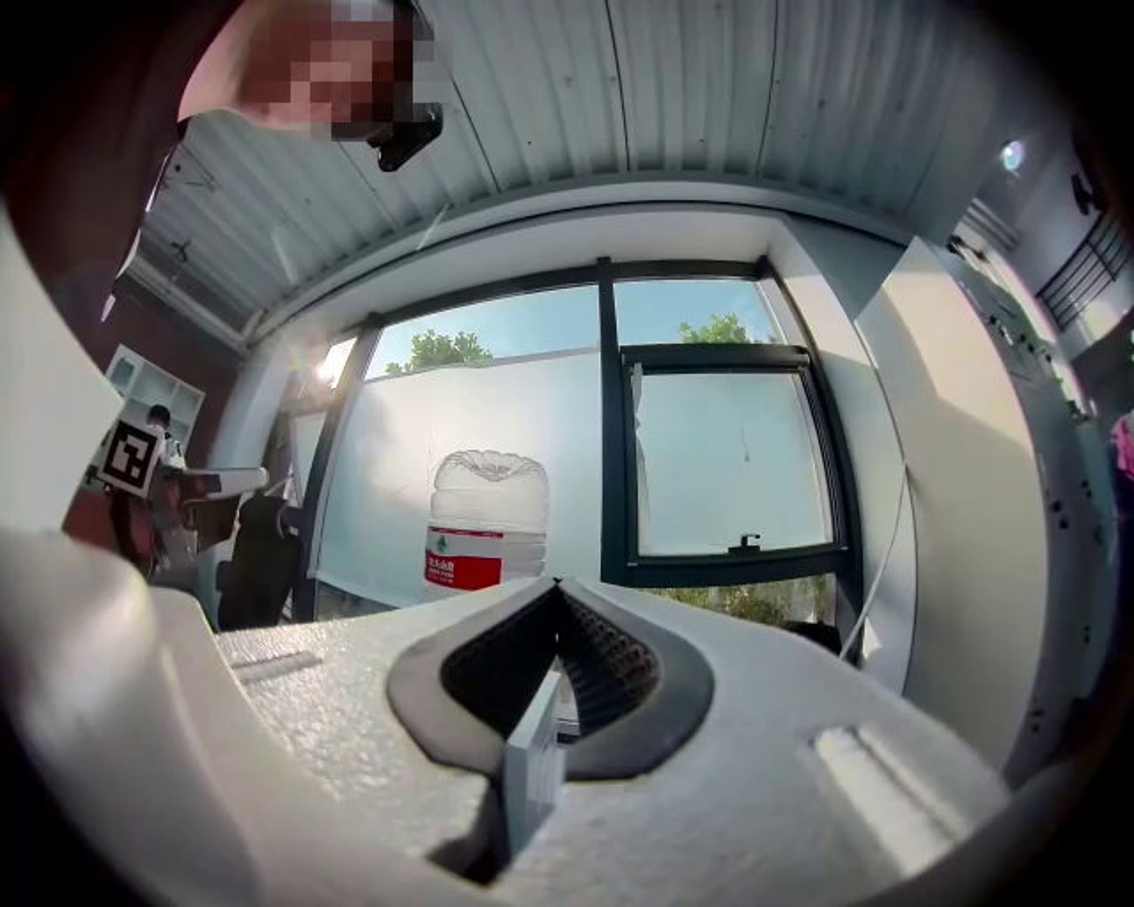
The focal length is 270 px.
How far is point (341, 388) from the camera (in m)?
1.45
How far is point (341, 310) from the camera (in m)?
1.55
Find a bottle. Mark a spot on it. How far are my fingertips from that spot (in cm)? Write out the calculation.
Where the fingertips would meet: pixel (547, 575), depth ≈ 10.7 cm
Bottle: pixel (488, 519), depth ≈ 43.2 cm
Ahead = object depth - fingertip depth = 43.2 - 10.7 = 32.5 cm
Right of the fingertips ≈ -11.9 cm
Down from the fingertips ≈ 6.5 cm
Straight-line distance = sqrt(ahead^2 + right^2 + down^2) = sqrt(32.5^2 + (-11.9)^2 + 6.5^2) = 35.2 cm
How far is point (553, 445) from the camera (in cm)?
107.7
